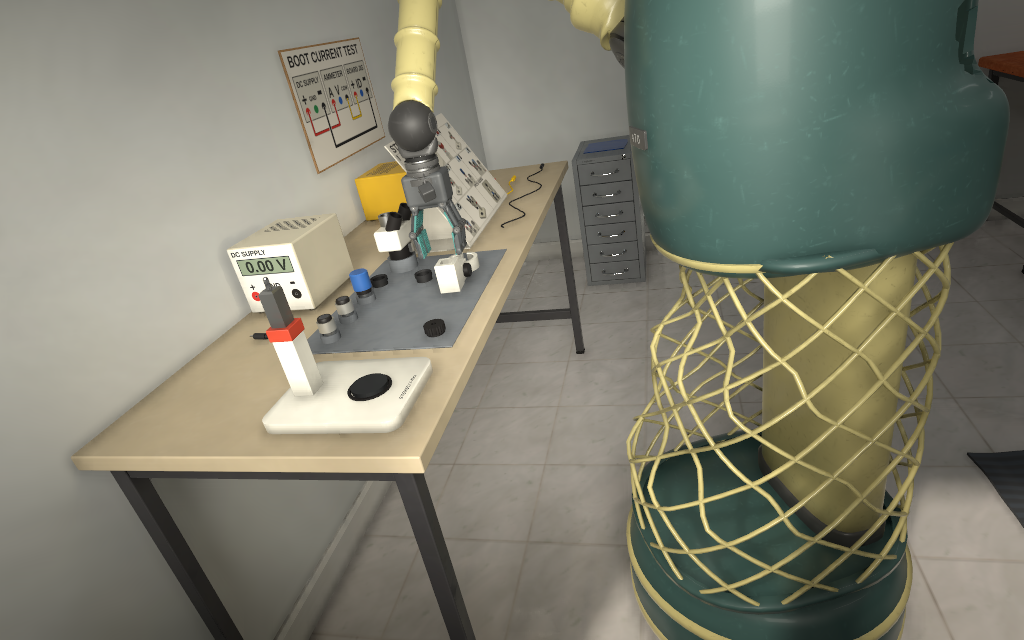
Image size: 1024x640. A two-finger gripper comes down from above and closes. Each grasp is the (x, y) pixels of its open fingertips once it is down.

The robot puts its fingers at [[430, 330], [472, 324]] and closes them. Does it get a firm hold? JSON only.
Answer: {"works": false, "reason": "finger_hits_object"}

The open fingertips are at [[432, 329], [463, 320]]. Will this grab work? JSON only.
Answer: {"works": false, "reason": "finger_hits_object"}

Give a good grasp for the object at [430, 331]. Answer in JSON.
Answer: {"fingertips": [[419, 335], [451, 327]]}

